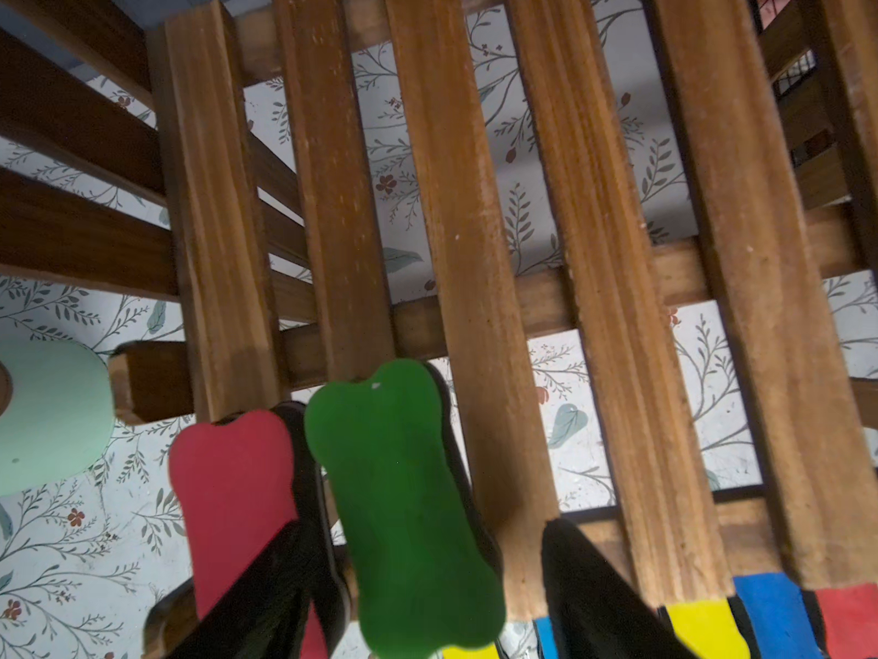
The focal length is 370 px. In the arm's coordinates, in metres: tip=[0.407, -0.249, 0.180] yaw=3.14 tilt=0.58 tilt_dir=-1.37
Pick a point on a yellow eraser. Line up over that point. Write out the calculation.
Yellow eraser: pixel (703, 621)
Going straight down, the gripper lands at: (423, 538)
Offset right in the image ≈ 0.143 m
Offset up in the image ≈ -0.097 m
Image right, in the arm's axes = (cos(yaw), sin(yaw)) = (cos(3.14), sin(3.14)) = (-1.000, 0.002)
Image up, in the arm's axes = (-sin(yaw), cos(yaw)) = (-0.002, -1.000)
Move = offset right * image right + offset up * image up = 0.143 * (-1.000, 0.002) + (-0.097) * (-0.002, -1.000) = (-0.143, 0.097) m
Goal = tip + move = (0.407, -0.249) + (-0.143, 0.097) = (0.264, -0.152) m
Distance to move = sqrt((-0.143)^2 + 0.097^2) = 0.173 m
Lined up to begin with (within 0.02 m)? 0.173 >= 0.02, so no
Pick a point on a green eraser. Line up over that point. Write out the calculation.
Green eraser: pixel (377, 424)
Going straight down, the gripper lands at: (423, 538)
Offset right in the image ≈ -0.011 m
Offset up in the image ≈ 0.028 m
Image right, in the arm's axes = (cos(yaw), sin(yaw)) = (cos(3.14), sin(3.14)) = (-1.000, 0.002)
Image up, in the arm's axes = (-sin(yaw), cos(yaw)) = (-0.002, -1.000)
Move = offset right * image right + offset up * image up = -0.011 * (-1.000, 0.002) + 0.028 * (-0.002, -1.000) = (0.011, -0.028) m
Goal = tip + move = (0.407, -0.249) + (0.011, -0.028) = (0.418, -0.277) m
Distance to move = sqrt(0.011^2 + (-0.028)^2) = 0.030 m
Lined up to begin with (within 0.02 m)? 0.030 >= 0.02, so no
